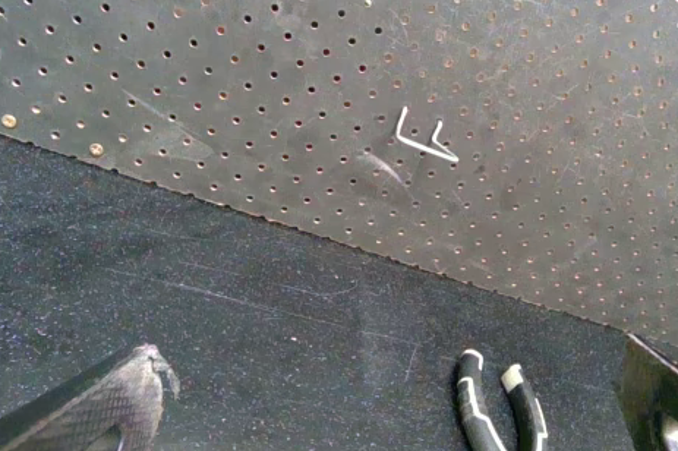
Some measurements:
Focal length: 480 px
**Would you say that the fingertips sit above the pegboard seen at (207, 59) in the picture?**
no

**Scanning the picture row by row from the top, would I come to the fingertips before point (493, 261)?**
no

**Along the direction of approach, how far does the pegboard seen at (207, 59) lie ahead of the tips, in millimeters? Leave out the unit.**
228

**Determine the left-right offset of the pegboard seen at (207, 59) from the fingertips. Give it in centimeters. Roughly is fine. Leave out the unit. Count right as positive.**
-12

